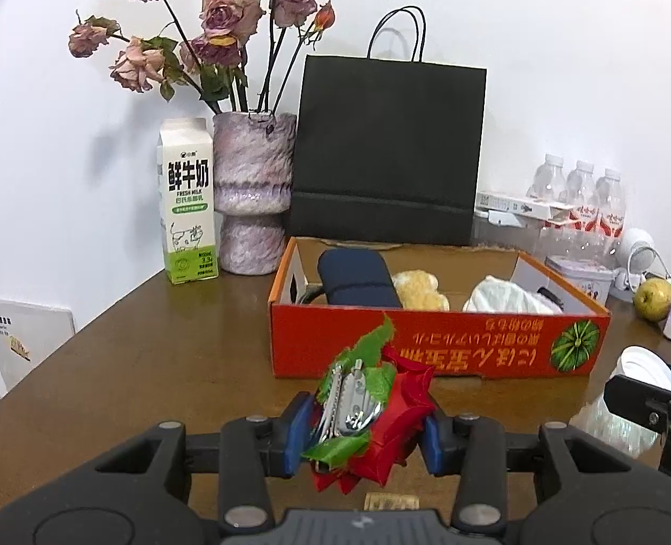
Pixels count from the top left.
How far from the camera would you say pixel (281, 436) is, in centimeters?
9.9 cm

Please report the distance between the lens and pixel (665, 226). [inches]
23.3 in

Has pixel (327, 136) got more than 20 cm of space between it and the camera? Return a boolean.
true

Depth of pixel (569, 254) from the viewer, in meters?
0.591 m

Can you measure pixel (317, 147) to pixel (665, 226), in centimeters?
68.7 cm

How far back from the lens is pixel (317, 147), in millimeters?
535 mm

